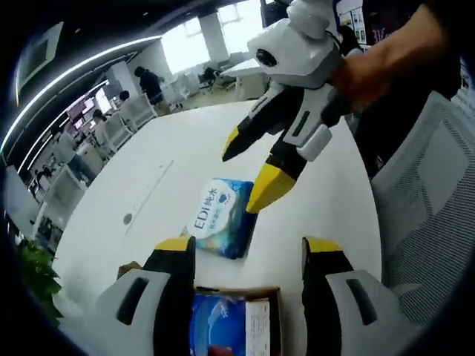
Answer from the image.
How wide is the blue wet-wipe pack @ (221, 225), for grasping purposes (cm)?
10.5 centimetres
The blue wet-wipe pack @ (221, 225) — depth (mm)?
220 millimetres
